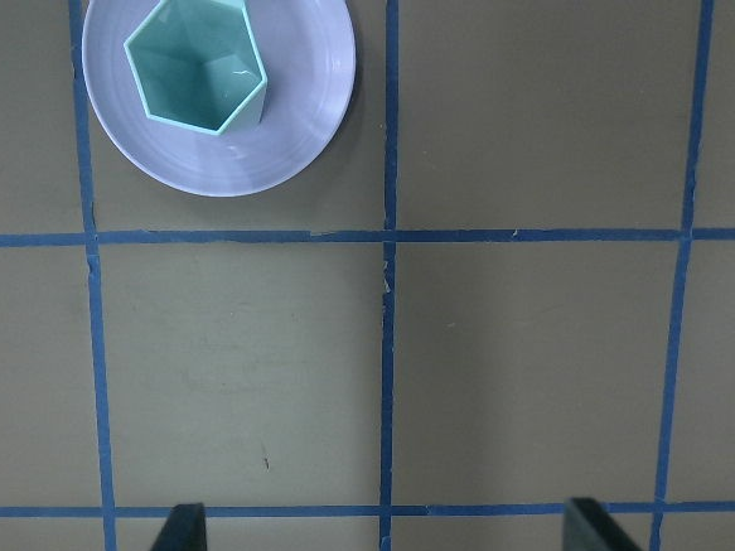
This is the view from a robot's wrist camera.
<question>Aligning with the plate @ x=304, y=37. Lateral correction? Vertical correction in centimeters? Round it. Return JSON. Use signs: + is left and down.</question>
<answer>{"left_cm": 4, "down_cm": -23}</answer>
<question>How far in front of the tool tip does the plate sit along the gripper's axis, ignoring sideways offset in centimeters? Round it. Return JSON.</question>
<answer>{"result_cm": 32}</answer>
